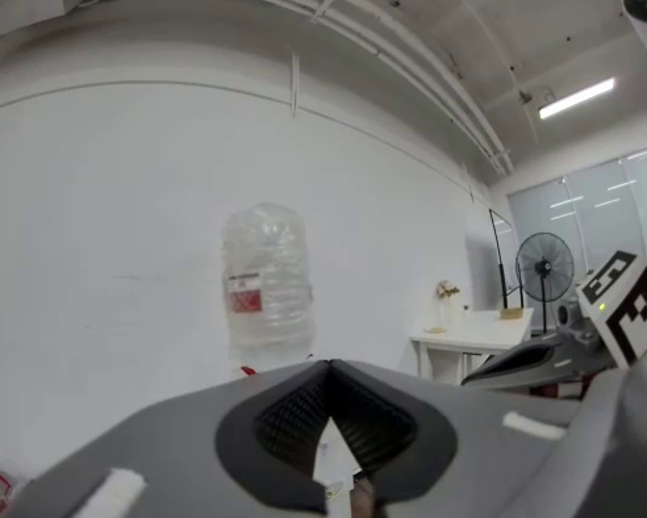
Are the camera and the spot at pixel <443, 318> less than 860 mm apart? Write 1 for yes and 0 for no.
0
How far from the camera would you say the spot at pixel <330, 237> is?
Roughly 90.7 cm.
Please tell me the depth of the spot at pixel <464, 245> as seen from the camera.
Roughly 170.5 cm.
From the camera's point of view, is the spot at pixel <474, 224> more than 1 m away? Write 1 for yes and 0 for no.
1
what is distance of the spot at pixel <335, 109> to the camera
Roughly 112.0 cm.
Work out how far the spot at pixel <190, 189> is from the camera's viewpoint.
Roughly 63.2 cm.
